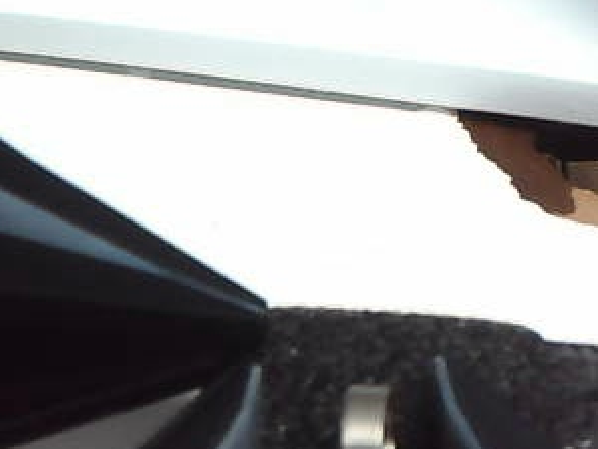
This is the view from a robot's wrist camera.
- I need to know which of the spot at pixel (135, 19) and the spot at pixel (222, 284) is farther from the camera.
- Looks like the spot at pixel (135, 19).
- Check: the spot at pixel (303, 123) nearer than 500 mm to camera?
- yes
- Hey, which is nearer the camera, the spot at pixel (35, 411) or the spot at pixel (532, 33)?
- Should be the spot at pixel (35, 411).
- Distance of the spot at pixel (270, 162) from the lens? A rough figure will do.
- The depth is 223 mm.
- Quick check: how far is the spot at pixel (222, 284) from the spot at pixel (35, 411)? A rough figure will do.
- I get 24 mm.
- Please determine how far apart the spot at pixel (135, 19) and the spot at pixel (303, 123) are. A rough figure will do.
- That's roughly 58 mm.
